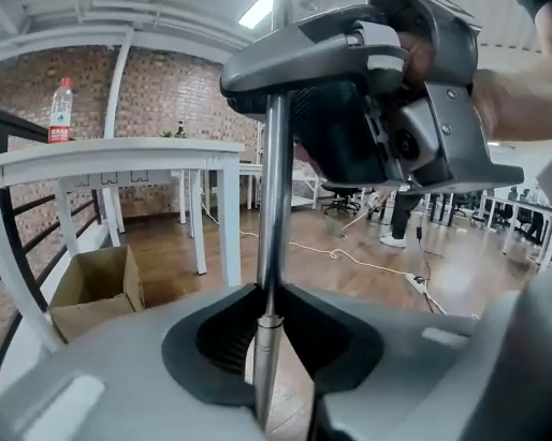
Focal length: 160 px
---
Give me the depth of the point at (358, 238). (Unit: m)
1.68 meters
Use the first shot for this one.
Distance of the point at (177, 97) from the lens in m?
1.44 meters
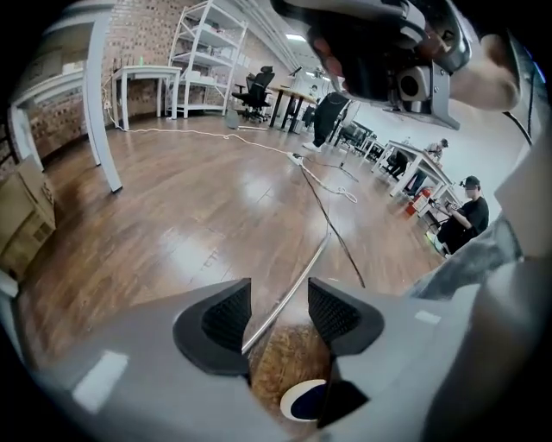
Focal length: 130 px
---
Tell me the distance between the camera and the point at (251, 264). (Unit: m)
0.40 meters
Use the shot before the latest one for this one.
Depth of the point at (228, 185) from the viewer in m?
0.43 meters
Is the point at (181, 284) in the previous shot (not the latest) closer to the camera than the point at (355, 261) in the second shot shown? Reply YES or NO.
NO
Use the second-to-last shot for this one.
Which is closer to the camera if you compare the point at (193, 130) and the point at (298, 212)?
The point at (193, 130)
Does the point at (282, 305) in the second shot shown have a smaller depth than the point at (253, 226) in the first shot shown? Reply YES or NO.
YES
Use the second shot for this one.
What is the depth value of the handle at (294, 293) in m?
0.37 meters
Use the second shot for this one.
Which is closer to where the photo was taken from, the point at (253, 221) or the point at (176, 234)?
The point at (176, 234)
